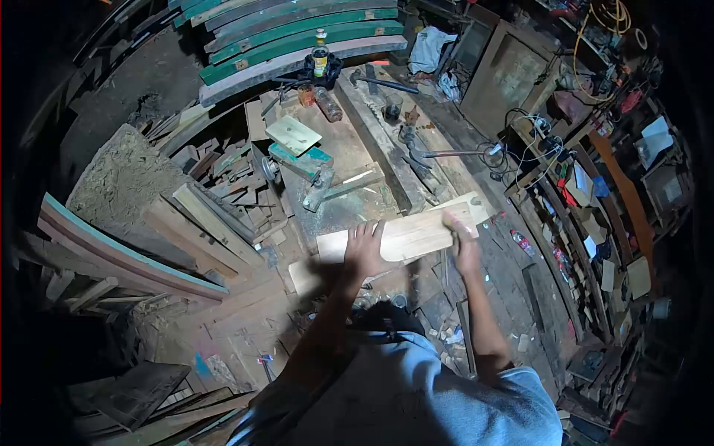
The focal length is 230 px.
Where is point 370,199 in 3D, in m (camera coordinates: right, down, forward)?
(0.026, -0.065, 0.708)

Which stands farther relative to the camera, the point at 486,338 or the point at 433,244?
the point at 433,244

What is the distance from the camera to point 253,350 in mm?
1205

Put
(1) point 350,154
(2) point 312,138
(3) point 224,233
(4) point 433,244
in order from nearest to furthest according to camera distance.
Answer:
(4) point 433,244 → (2) point 312,138 → (1) point 350,154 → (3) point 224,233

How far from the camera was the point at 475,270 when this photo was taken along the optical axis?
0.552 metres

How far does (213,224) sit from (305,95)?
0.709 m

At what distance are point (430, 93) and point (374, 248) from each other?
77.31 inches

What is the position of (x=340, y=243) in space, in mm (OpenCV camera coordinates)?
(-59, 60, 609)

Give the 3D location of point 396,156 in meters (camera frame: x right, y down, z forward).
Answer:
(0.097, -0.186, 0.635)

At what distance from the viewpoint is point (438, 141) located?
0.797m

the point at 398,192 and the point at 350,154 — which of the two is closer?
the point at 398,192

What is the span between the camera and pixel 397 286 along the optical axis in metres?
1.395

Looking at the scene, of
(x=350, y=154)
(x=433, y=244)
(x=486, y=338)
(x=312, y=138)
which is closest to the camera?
(x=486, y=338)

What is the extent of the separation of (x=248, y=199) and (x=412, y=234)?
97.8 cm

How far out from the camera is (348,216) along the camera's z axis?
2.254ft

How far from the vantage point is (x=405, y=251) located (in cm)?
60.9

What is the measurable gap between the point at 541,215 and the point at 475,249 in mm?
1591

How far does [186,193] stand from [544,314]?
8.017 ft

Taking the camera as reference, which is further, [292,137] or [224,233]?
[224,233]

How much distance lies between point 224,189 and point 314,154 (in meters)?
0.646

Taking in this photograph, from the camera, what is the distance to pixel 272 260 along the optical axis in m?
1.326

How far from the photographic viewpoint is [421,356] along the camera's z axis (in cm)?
38.3

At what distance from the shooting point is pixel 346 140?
78.9 cm
